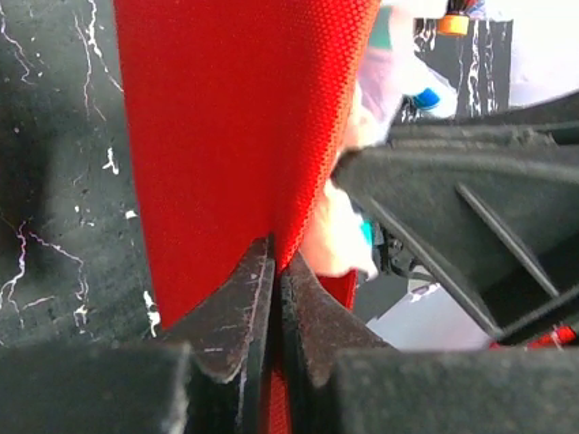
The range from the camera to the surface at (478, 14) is 532 mm.
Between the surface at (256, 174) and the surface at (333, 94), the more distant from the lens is the surface at (256, 174).
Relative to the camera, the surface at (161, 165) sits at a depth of 172 mm.
